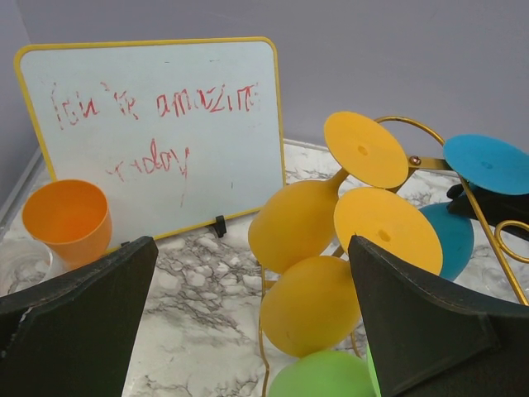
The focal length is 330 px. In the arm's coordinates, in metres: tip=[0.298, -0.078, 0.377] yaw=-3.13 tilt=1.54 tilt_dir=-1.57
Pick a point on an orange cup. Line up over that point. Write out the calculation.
Orange cup: pixel (67, 214)
Going straight down, the gripper lands at: (194, 380)
Offset right in the image ≈ -0.185 m
Offset up in the image ≈ 0.155 m
Image right, in the arm's axes = (cos(yaw), sin(yaw)) = (cos(-3.13), sin(-3.13)) = (-1.000, -0.012)
Image up, in the arm's axes = (-sin(yaw), cos(yaw)) = (0.012, -1.000)
Move = offset right * image right + offset up * image up = -0.185 * (-1.000, -0.012) + 0.155 * (0.012, -1.000) = (0.187, -0.153) m
Target = tip + move = (0.298, -0.078) + (0.187, -0.153) = (0.485, -0.231) m
Length of the move = sqrt(0.187^2 + (-0.153)^2) = 0.242 m
Lined up before moving (within 0.02 m)? 0.242 >= 0.02, so no
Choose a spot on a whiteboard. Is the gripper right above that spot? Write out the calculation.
Whiteboard: pixel (168, 123)
Going straight down, the gripper lands at: (194, 380)
Offset right in the image ≈ -0.091 m
Offset up in the image ≈ 0.299 m
Image right, in the arm's axes = (cos(yaw), sin(yaw)) = (cos(-3.13), sin(-3.13)) = (-1.000, -0.012)
Image up, in the arm's axes = (-sin(yaw), cos(yaw)) = (0.012, -1.000)
Move = offset right * image right + offset up * image up = -0.091 * (-1.000, -0.012) + 0.299 * (0.012, -1.000) = (0.095, -0.298) m
Target = tip + move = (0.298, -0.078) + (0.095, -0.298) = (0.393, -0.376) m
Length of the move = sqrt(0.095^2 + (-0.298)^2) = 0.313 m
Lined up (within 0.02 m)? 0.313 >= 0.02, so no
